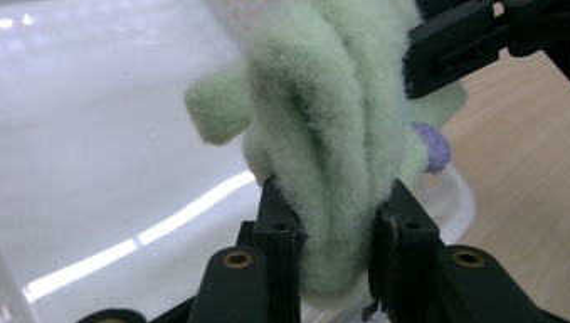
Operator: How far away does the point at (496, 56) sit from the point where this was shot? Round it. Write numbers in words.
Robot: Thirteen centimetres.
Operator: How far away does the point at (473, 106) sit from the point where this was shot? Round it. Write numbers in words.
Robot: Thirty-seven centimetres.
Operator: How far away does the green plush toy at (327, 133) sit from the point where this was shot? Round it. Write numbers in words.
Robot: Eight centimetres.
